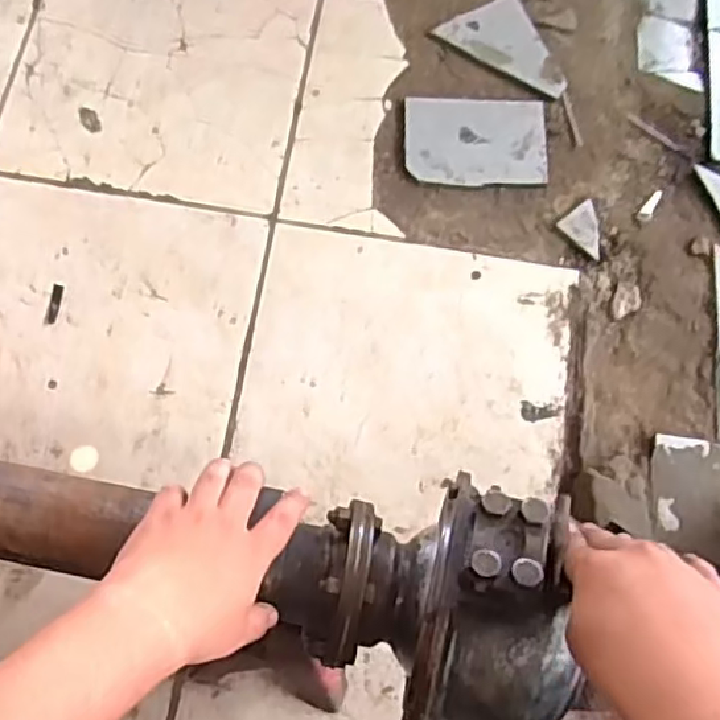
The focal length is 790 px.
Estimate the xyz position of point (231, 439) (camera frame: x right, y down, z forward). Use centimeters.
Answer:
(-15.3, 9.5, 91.9)

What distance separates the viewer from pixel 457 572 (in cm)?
51.1

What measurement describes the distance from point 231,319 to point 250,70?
36.2cm

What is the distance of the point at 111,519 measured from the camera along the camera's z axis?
55.0cm

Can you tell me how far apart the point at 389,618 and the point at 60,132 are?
0.798 m

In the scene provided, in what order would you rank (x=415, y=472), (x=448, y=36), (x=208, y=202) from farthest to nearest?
(x=448, y=36) > (x=208, y=202) > (x=415, y=472)

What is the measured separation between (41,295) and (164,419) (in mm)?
225

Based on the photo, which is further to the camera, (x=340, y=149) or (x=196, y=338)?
(x=340, y=149)

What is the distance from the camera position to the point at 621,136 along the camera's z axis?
111.3 cm

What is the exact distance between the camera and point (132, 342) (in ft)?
3.105

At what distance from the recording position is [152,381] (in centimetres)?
93.3

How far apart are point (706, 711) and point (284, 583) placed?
0.274 meters

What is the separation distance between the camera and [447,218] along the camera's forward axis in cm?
105.7

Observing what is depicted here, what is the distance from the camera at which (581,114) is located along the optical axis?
1.120 metres

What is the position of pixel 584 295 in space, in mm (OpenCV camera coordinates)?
(273, -76, 1029)

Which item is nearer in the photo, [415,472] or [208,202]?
[415,472]

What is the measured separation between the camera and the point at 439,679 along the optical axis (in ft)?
1.654

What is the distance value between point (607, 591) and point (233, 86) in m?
0.871

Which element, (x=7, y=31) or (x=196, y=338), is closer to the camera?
(x=196, y=338)

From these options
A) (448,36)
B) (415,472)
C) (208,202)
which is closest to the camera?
(415,472)

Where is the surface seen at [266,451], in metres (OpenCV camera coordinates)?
(-0.112, 0.109, 0.920)

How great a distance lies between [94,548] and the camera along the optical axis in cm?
54.1

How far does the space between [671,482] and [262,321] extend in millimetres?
513
